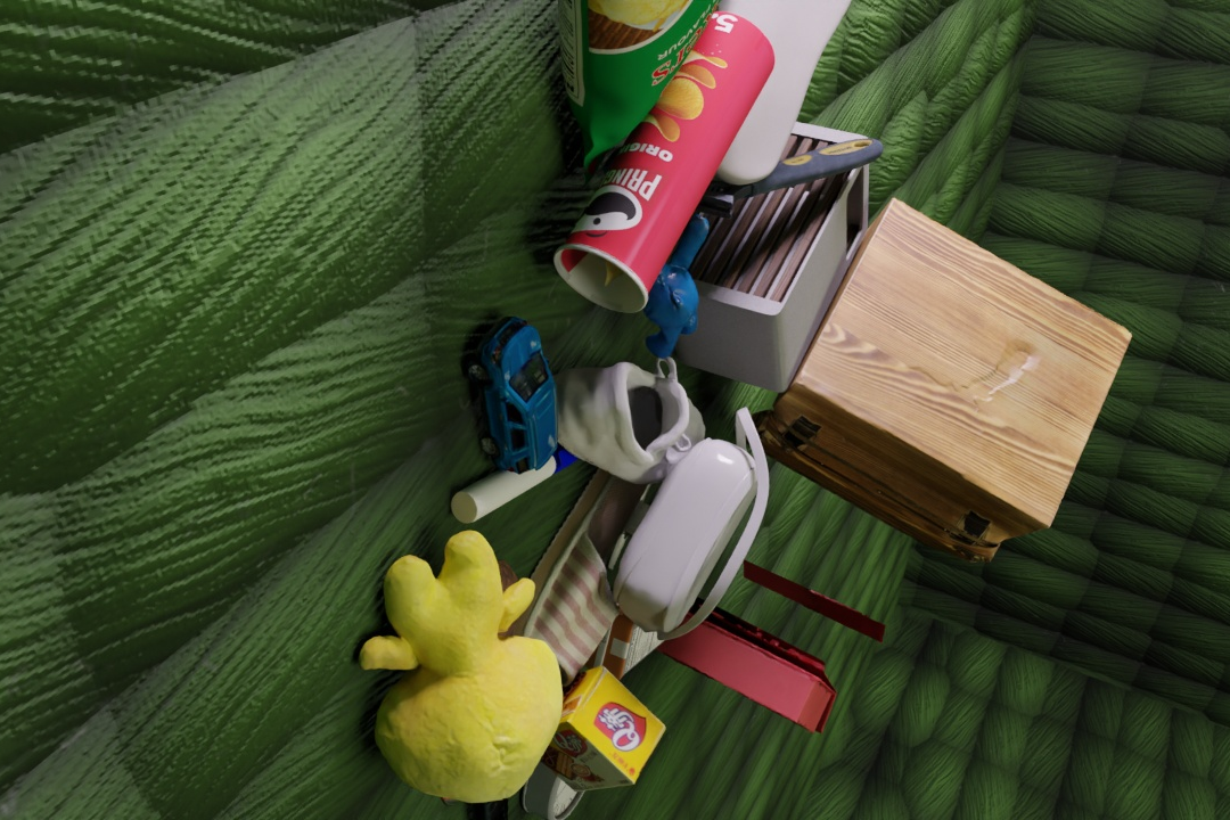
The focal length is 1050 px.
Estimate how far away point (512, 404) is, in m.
0.692
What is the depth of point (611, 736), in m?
0.888
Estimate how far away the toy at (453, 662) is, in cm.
70.8
